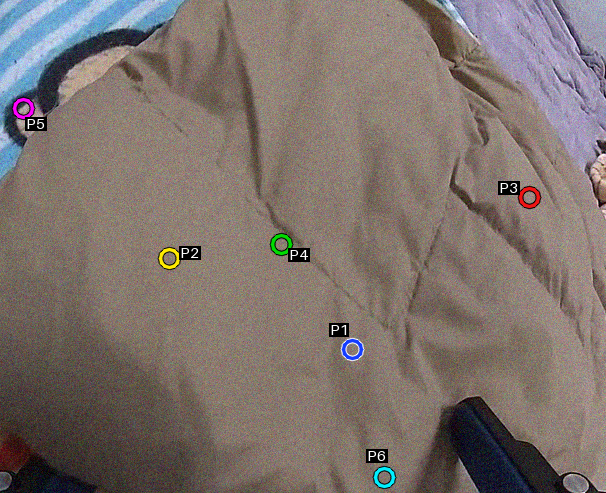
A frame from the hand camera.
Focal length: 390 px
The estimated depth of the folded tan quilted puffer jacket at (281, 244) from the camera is 9.9 cm.
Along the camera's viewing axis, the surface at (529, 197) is 14.2 cm out.
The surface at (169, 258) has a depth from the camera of 8.0 cm.
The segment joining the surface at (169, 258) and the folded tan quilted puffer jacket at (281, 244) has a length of 3.0 cm.
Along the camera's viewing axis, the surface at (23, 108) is 10.0 cm out.
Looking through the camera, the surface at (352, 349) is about 10.0 cm away.
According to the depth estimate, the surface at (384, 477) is 9.1 cm from the camera.
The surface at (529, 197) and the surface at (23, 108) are 19.0 cm apart.
